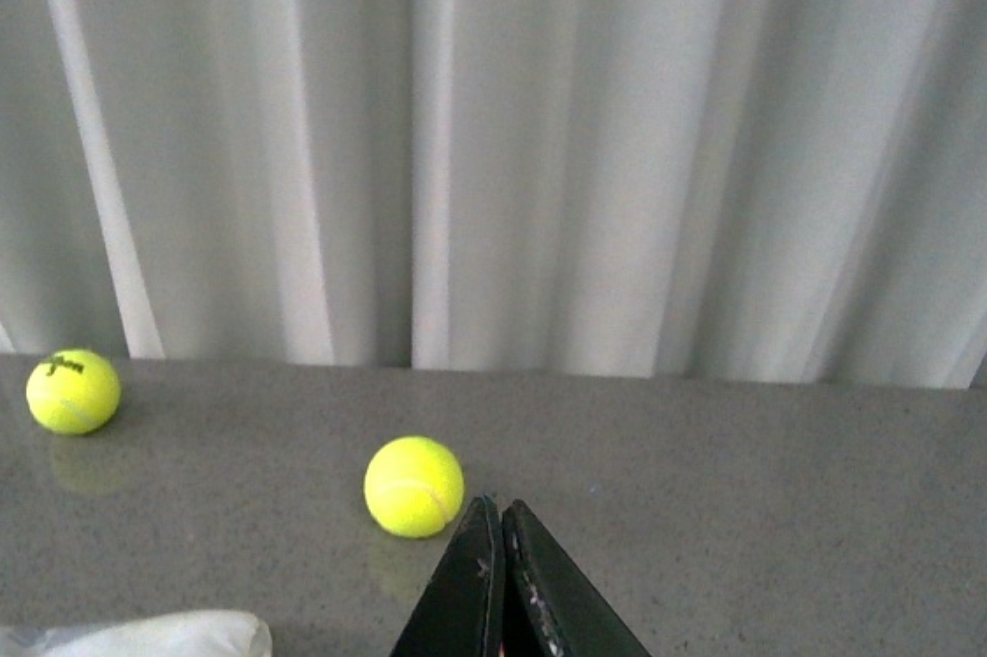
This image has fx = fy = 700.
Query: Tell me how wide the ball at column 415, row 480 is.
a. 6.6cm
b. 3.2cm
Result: a.
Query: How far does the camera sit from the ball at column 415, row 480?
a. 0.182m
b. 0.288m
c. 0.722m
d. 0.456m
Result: d.
